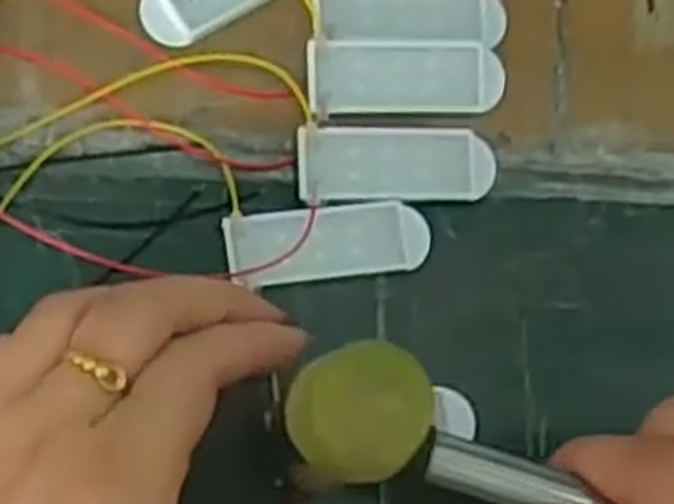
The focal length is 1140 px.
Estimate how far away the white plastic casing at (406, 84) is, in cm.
32.6
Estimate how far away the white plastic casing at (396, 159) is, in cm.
32.4
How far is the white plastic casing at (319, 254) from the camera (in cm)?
32.0
